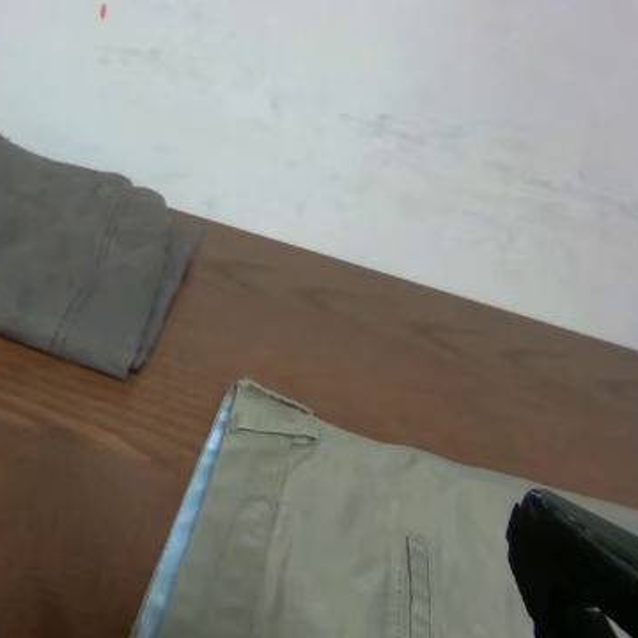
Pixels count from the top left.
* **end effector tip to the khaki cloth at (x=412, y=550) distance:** 0.245 metres.
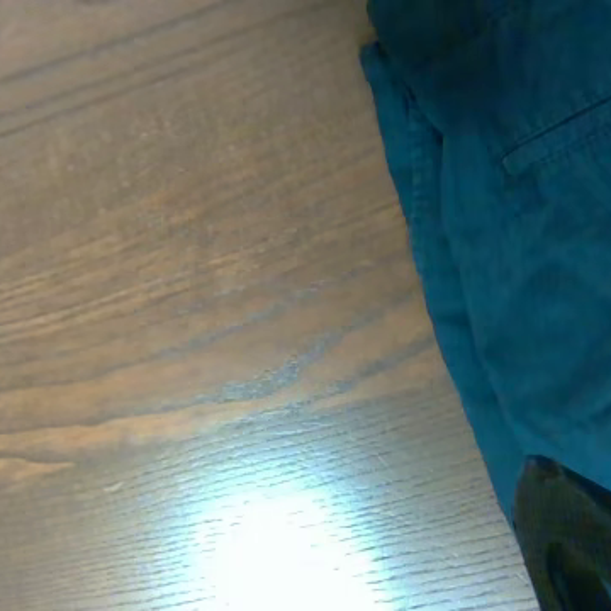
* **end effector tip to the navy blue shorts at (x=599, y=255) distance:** 0.213 metres.
